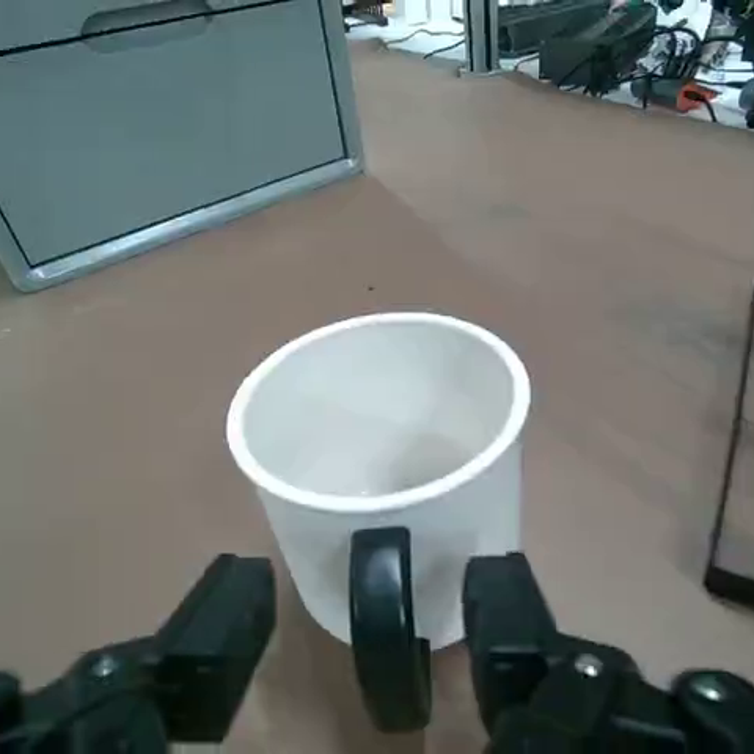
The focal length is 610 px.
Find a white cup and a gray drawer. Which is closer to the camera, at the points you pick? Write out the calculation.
White cup: at (382, 420), depth ≈ 24.5 cm
Gray drawer: at (102, 137), depth ≈ 48.1 cm
Comparison: 24.5 < 48.1
Closer to the camera: white cup
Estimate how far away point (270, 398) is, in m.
0.207
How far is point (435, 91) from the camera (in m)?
0.903
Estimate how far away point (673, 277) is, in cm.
39.4
